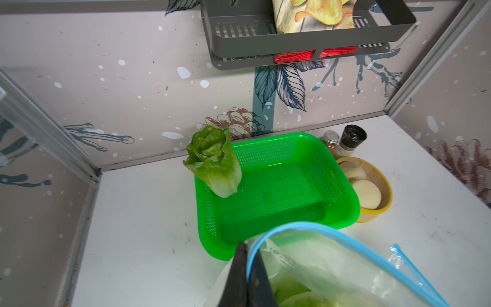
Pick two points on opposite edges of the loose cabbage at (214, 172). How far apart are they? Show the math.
True size: about 16.9 cm
Edge pixels: (201, 130), (222, 197)
Size in the image = sqrt((222 - 201)^2 + (197 - 130)^2) = 70 px
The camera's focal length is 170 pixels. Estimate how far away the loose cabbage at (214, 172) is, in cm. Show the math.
Distance from the camera = focal length * true size / size in the image = 170 * 16.9 / 70 = 41.0 cm
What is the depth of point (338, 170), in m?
0.456
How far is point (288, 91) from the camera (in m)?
0.603
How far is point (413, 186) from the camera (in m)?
0.551
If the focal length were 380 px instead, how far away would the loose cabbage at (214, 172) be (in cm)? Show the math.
Distance from the camera = focal length * true size / size in the image = 380 * 16.9 / 70 = 91.7 cm
